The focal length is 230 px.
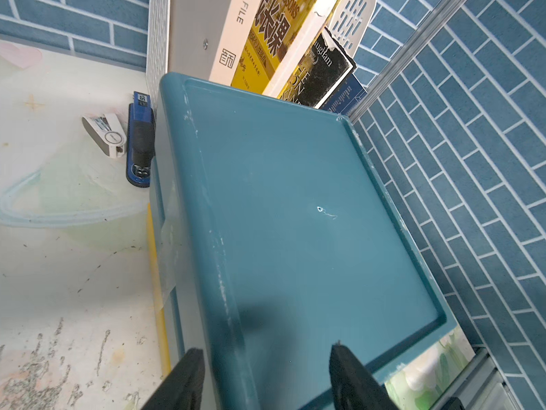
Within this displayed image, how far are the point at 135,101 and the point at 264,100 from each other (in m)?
0.29

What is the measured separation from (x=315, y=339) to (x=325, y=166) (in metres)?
0.12

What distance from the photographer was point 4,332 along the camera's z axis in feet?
0.69

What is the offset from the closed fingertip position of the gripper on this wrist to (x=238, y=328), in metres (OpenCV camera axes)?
(-0.013, -0.006, 0.003)

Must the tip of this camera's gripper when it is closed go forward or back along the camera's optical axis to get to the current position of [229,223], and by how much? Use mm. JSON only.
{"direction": "forward", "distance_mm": 31}

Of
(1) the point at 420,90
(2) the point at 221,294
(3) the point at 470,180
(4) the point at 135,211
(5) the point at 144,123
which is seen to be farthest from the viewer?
(1) the point at 420,90

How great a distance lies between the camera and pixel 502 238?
0.54 metres

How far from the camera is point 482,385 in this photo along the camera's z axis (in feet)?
1.64

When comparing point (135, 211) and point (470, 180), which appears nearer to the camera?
point (135, 211)

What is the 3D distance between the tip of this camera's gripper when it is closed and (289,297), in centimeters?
2.9

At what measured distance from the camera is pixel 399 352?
139 millimetres

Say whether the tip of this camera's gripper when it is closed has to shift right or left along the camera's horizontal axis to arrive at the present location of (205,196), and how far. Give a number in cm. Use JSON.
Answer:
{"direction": "left", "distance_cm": 3.4}

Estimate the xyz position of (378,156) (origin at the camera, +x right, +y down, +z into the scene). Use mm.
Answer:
(350, -146, 778)

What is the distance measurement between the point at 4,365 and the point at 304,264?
0.30 m

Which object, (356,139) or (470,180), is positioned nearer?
(356,139)

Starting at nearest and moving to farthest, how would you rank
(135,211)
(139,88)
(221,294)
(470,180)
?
(221,294)
(135,211)
(139,88)
(470,180)

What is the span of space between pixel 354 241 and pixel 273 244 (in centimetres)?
7.0

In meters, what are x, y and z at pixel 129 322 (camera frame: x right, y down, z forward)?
(-0.171, 0.130, 0.261)

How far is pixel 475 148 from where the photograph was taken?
578mm

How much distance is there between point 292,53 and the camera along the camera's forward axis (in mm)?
317

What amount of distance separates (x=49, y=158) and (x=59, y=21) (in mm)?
245

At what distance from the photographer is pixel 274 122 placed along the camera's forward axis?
185 millimetres

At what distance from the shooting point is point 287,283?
0.400 feet

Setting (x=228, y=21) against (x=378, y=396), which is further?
(x=228, y=21)

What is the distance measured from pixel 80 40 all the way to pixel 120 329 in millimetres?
469

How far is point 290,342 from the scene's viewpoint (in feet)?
0.35

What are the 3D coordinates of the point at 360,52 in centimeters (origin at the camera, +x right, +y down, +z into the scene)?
(23.5, -38.4, 64.7)
